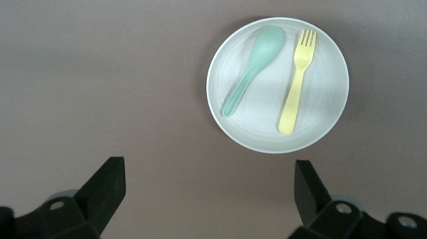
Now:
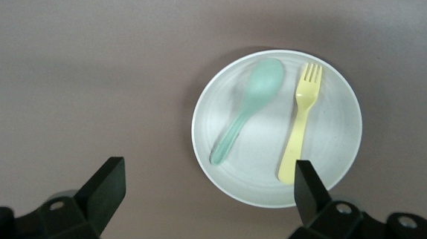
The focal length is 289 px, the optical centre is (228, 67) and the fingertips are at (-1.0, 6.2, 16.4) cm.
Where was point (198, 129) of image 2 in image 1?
[211, 86]
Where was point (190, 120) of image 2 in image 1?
[205, 79]
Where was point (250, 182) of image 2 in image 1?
[255, 133]
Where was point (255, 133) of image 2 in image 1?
[259, 90]
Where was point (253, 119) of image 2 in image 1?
[257, 78]
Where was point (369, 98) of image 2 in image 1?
[356, 61]
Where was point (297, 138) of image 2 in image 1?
[295, 95]
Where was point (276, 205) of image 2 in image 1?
[277, 151]
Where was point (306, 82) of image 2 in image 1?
[302, 47]
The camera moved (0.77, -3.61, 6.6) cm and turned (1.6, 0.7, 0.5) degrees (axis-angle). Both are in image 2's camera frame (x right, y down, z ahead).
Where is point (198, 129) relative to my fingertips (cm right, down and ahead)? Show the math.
Match in image 1: (211, 86)
Lens distortion: small
Corrected for the turn = (211, 86) rotated by (-1.6, -0.7, -0.5) degrees = (208, 94)
Disparity in y = 94 - 129 = -35 px
Pixels from centre = 94 - 67 = 27 px
Depth = (focal length · move down - pixels from centre · move ahead) / disparity = (289 · (-3.61) - 27 · 6.6) / (-35) = (-1043.29 - 178.2) / (-35) = -1221.49 / (-35) = 34.9 cm
Right of the camera = (x - centre x) · depth / focal length = (198 - 228) · 34.9 / 289 = -3.6 cm
Down from the camera = (y - centre y) · depth / focal length = (129 - 67) · 34.9 / 289 = 7.5 cm
From the fingertips = (right, down, depth) - fingertips = (-3.6, 7.5, 34.9) - (-1.0, 6.2, 16.4) = (-2.6, 1.3, 18.5) cm
Between the fingers? no
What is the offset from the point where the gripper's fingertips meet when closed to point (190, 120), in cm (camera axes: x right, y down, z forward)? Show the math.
Match in image 1: (205, 79)
Lens distortion: small
Corrected for the turn = (205, 79) rotated by (-1.6, -0.7, -0.5) degrees = (202, 87)
Disparity in y = 87 - 120 = -33 px
Pixels from centre = 87 - 67 = 20 px
Depth = (focal length · move down - pixels from centre · move ahead) / disparity = (289 · (-3.61) - 20 · 6.6) / (-33) = (-1043.29 - 132) / (-33) = -1175.29 / (-33) = 35.6 cm
Right of the camera = (x - centre x) · depth / focal length = (190 - 228) · 35.6 / 289 = -4.7 cm
Down from the camera = (y - centre y) · depth / focal length = (120 - 67) · 35.6 / 289 = 6.5 cm
From the fingertips = (right, down, depth) - fingertips = (-4.7, 6.5, 35.6) - (-1.0, 6.2, 16.4) = (-3.7, 0.3, 19.2) cm
Between the fingers? no
